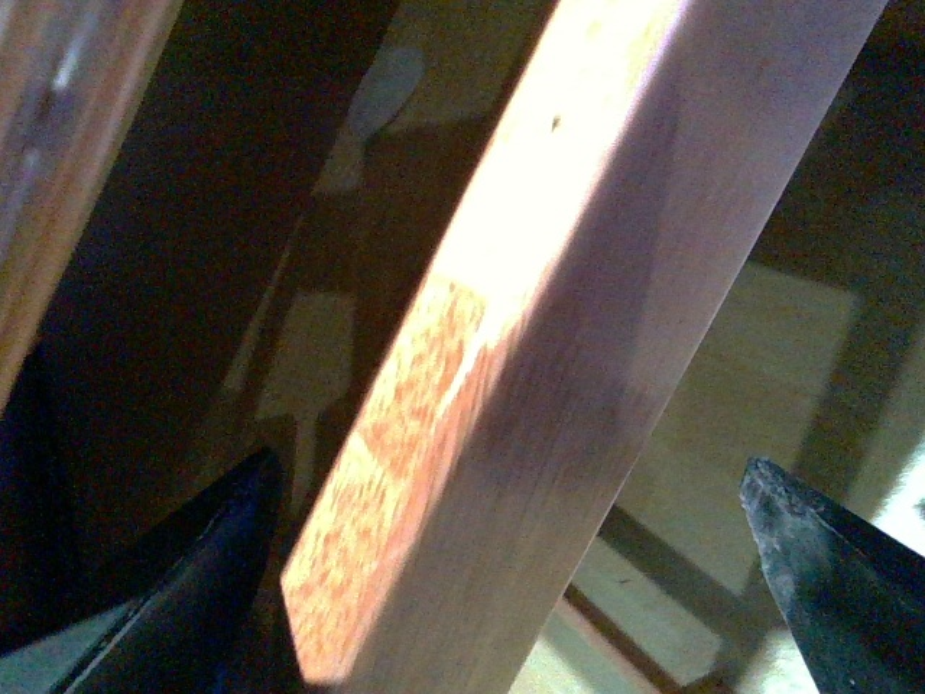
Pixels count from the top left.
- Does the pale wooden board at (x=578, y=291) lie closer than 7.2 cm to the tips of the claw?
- yes
